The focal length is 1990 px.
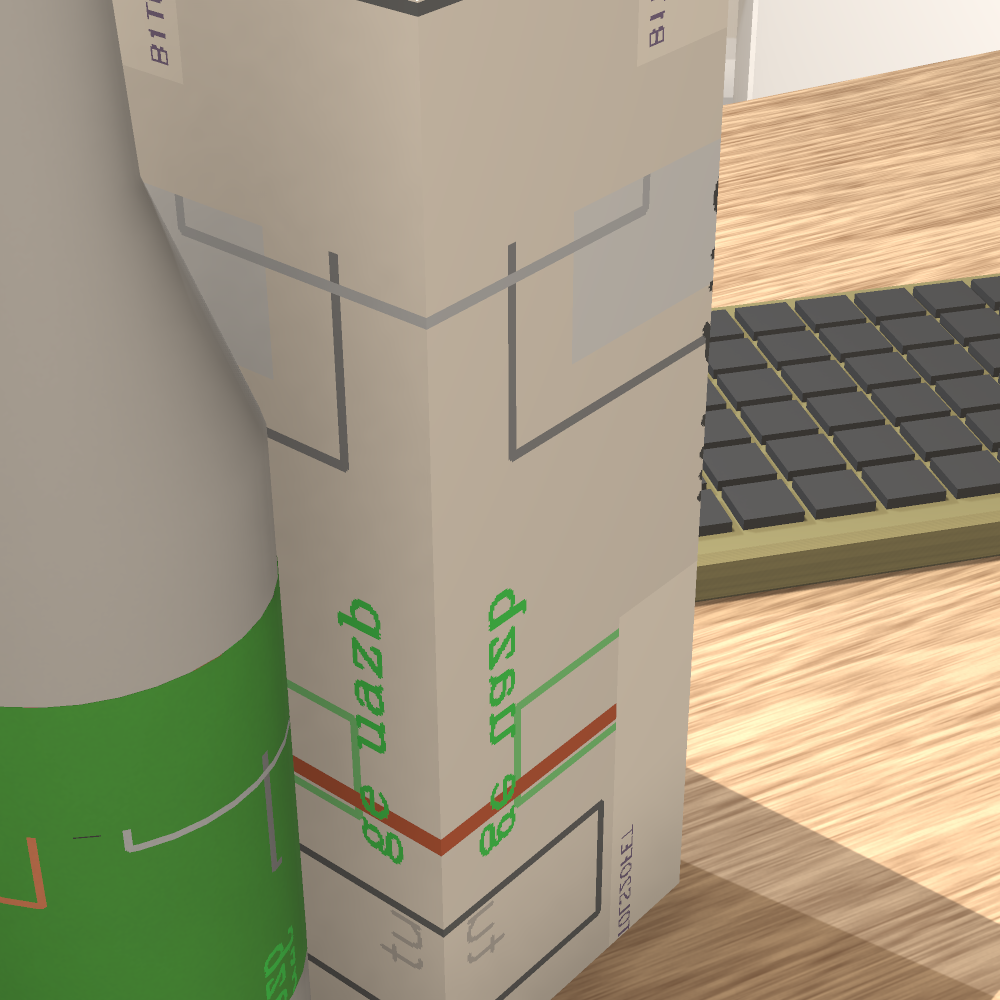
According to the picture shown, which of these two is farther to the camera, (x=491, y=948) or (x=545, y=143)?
(x=491, y=948)

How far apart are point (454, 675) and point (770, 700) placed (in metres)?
0.16

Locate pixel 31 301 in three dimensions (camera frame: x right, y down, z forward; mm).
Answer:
(-59, -25, 248)

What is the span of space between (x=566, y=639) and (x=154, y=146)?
4.15 inches

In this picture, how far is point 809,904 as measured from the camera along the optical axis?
0.40 meters

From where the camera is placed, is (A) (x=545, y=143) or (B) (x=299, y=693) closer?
(A) (x=545, y=143)

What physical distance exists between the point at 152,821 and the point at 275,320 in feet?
0.25

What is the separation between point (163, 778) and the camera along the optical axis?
10.98 inches

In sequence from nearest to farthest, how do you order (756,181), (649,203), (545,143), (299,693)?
(545,143) → (649,203) → (299,693) → (756,181)

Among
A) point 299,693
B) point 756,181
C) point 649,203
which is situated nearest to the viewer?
point 649,203

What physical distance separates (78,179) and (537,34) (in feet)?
0.22

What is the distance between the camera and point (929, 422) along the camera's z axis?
529 millimetres

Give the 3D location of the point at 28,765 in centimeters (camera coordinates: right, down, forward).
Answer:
(-6.5, 3.6, 27.2)

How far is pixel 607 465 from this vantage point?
1.068 feet

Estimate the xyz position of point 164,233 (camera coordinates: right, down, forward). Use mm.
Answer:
(-45, -35, 264)

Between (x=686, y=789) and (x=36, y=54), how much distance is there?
0.24m

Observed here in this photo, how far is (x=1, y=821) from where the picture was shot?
0.914ft

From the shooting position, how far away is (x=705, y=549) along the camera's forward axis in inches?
19.02

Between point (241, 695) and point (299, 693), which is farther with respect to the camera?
point (299, 693)

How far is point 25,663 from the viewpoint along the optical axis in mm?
263

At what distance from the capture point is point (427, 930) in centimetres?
33.9

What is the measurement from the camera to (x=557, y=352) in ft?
0.99

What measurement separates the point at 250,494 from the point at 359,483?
3.0 cm
